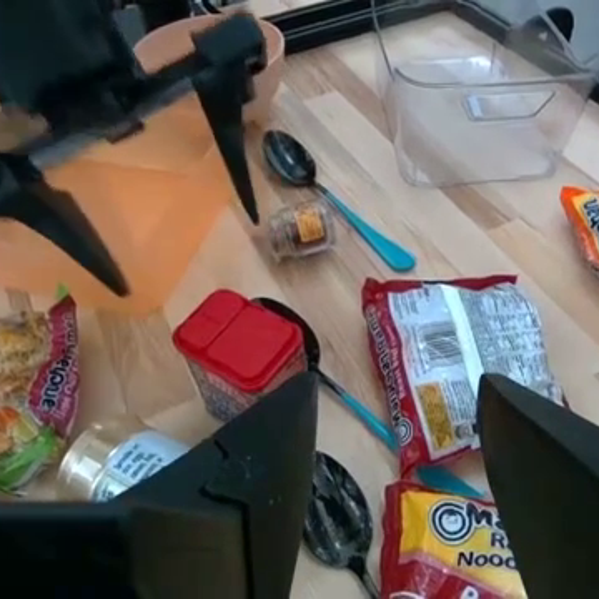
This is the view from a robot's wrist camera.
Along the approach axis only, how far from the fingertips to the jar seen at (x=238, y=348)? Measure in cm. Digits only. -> 17.0
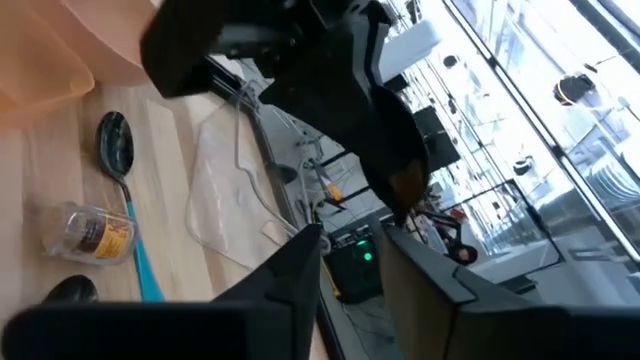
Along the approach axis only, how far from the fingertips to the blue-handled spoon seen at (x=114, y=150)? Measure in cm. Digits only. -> 20.8
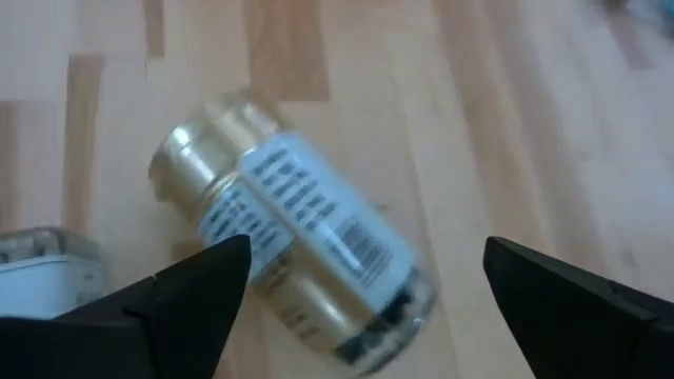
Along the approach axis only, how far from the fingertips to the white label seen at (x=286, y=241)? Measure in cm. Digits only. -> 0.9
